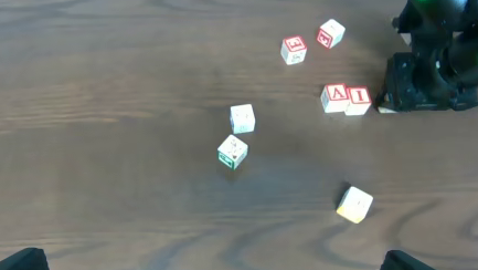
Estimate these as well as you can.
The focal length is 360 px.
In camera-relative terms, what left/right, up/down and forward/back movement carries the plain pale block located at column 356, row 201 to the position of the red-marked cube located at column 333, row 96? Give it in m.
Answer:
0.003 to the left, 0.140 up and 0.073 forward
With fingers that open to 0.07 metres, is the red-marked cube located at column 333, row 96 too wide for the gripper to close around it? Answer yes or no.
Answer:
No
